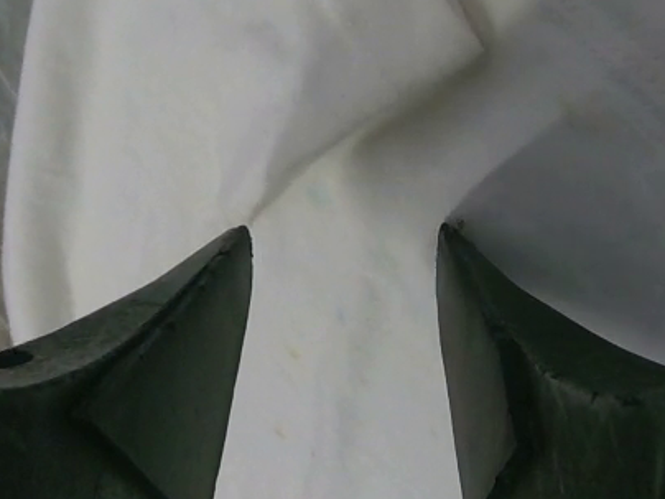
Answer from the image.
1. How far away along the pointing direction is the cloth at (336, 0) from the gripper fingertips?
Approx. 3.1 cm
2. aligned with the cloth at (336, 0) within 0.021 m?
No
